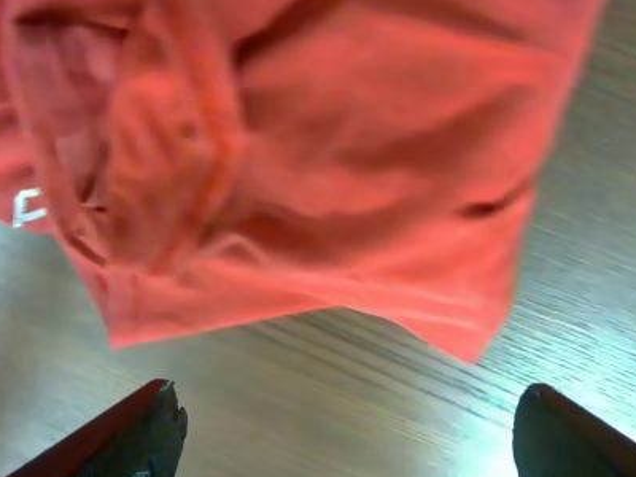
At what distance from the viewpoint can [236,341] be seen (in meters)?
0.286

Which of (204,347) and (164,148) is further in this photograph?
(204,347)

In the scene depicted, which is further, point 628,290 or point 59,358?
point 59,358

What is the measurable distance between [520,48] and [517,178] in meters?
0.051

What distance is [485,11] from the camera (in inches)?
7.11

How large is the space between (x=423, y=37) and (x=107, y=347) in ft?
0.820

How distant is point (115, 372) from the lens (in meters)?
0.321

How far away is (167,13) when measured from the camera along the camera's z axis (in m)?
0.208

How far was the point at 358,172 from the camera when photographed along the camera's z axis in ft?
0.708

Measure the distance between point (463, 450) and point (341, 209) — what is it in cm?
14.9

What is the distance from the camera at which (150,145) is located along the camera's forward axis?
234 mm

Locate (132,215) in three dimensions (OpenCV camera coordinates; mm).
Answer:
(-87, -11, 249)

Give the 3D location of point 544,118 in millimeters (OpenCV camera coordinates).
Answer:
(88, -47, 194)

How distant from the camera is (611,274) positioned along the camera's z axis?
216 mm

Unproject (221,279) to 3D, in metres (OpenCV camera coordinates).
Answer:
(-0.046, 0.019, 0.252)

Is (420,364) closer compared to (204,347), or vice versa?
(420,364)

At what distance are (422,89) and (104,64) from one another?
13.7cm

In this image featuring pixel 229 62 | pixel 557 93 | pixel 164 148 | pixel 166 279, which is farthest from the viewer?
pixel 166 279

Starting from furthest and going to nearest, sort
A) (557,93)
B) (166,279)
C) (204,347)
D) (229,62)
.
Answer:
1. (204,347)
2. (166,279)
3. (229,62)
4. (557,93)

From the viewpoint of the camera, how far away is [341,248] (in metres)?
0.228

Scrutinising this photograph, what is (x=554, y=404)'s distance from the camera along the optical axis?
8.1 cm

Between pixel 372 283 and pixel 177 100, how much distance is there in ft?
0.380

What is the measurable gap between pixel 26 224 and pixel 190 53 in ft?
0.485
